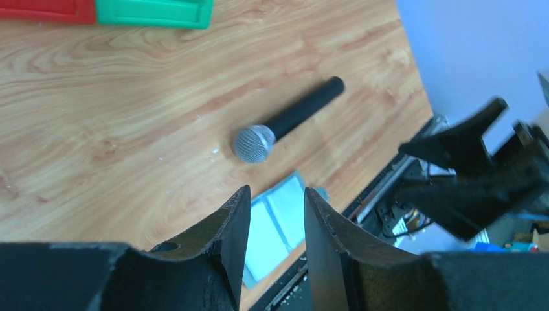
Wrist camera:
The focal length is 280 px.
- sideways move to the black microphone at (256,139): Left: 1.1 inches
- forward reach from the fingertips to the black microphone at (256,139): 6.3 inches
